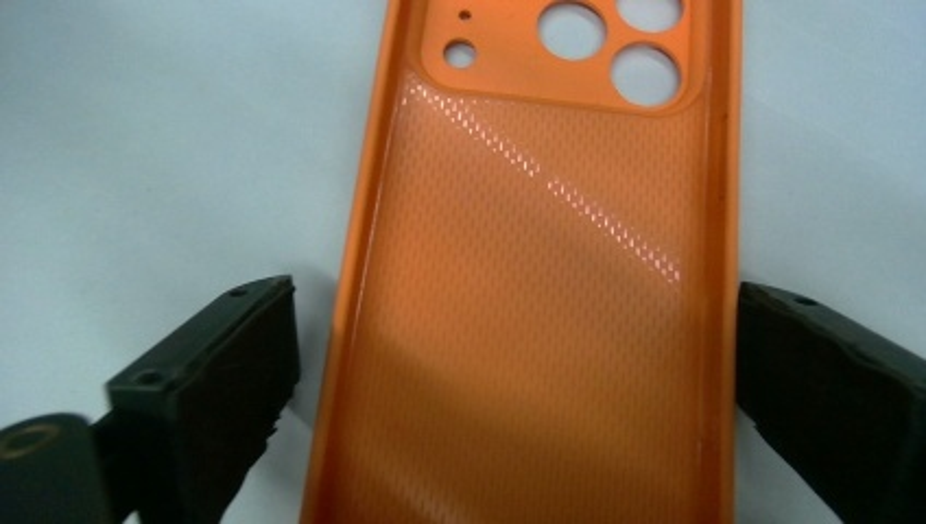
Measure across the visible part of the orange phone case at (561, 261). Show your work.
True size: about 7.5 cm
Edge pixels: (344, 258), (737, 265)
Size in pixels = sqrt((737 - 344)^2 + (265 - 258)^2) = 393 px
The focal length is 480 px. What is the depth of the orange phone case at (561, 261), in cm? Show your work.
Distance = focal length * true size / size in pixels = 480 * 7.5 / 393 = 9.2 cm
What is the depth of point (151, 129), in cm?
11.0
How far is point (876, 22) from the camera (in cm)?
11.2
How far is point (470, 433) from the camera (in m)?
0.082
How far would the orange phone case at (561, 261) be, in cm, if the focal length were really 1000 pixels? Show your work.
Distance = focal length * true size / size in pixels = 1000 * 7.5 / 393 = 19.1 cm
